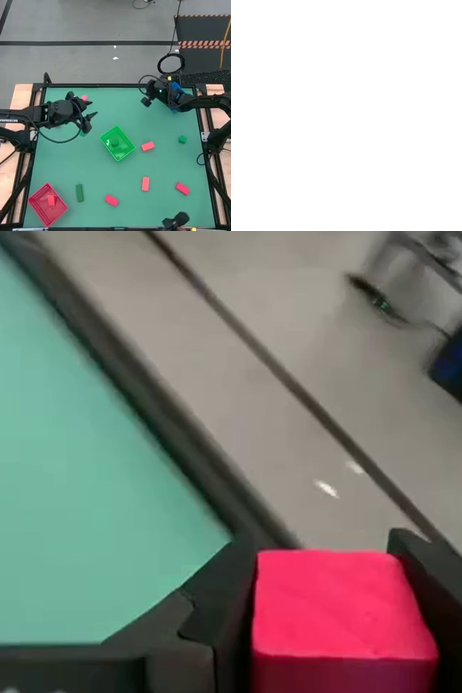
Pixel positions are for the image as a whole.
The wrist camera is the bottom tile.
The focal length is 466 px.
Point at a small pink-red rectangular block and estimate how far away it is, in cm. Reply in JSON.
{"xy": [341, 627], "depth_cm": 7.6}
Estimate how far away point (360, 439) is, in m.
1.74
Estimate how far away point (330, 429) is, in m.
1.71
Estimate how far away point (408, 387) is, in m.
2.10
